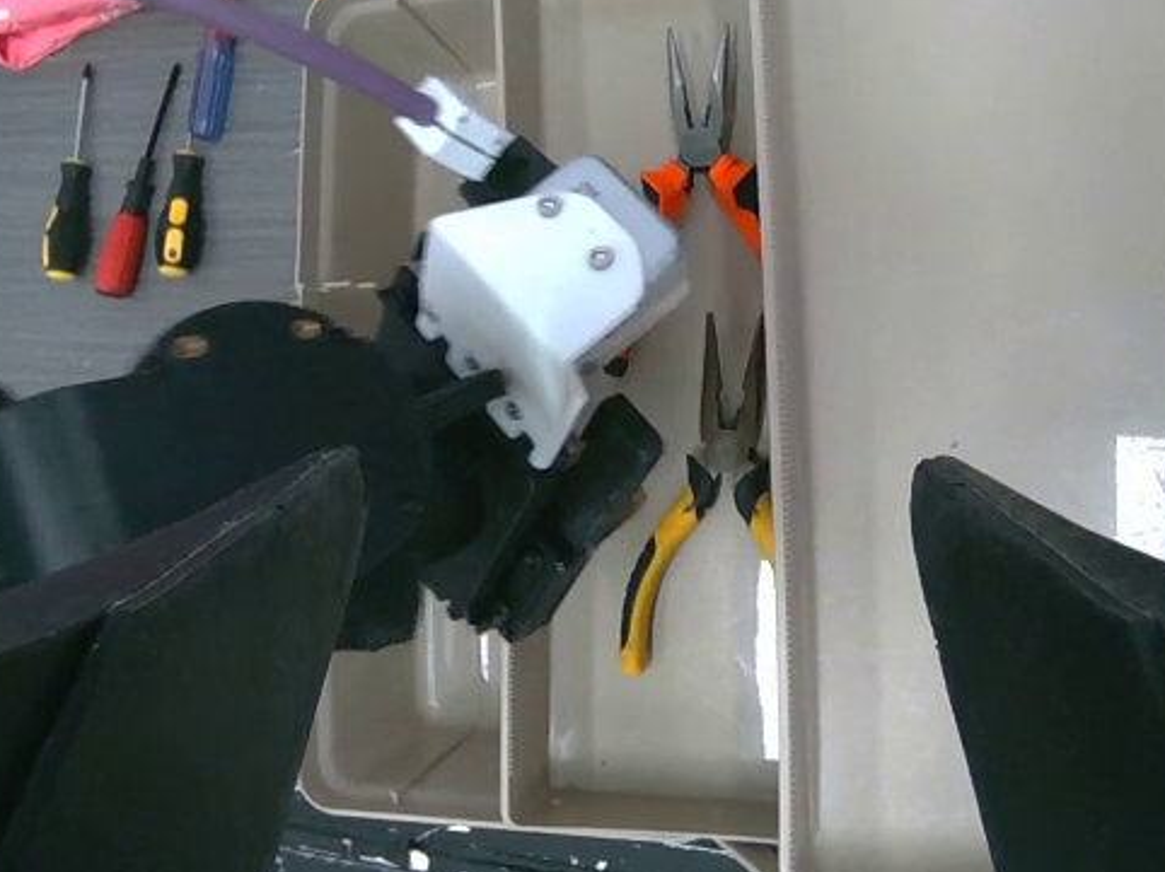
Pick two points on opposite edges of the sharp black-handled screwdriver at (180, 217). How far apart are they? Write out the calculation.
Actual span ≈ 8.7 cm
Edge pixels: (180, 150), (180, 276)
Span in the image = 276 − 150 = 126 px
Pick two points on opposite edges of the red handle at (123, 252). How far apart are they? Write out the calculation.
Actual span ≈ 5.6 cm
Edge pixels: (113, 294), (133, 215)
Span in the image = √((133 − 113)² + (294 − 215)²) = 81 px
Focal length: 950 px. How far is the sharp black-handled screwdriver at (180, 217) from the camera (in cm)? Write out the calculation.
Distance from the camera = focal length × actual span / span in the image = 950 × 8.7 / 126 = 65.6 cm
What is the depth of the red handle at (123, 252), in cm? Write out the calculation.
Distance from the camera = focal length × actual span / span in the image = 950 × 5.6 / 81 = 65.7 cm
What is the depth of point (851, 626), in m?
0.330
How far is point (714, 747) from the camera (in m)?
0.401
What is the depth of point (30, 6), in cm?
65.7
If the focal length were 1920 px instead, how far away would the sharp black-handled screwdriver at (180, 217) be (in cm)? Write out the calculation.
Distance from the camera = focal length × actual span / span in the image = 1920 × 8.7 / 126 = 132.6 cm
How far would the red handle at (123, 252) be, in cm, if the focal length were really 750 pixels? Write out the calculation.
Distance from the camera = focal length × actual span / span in the image = 750 × 5.6 / 81 = 51.9 cm
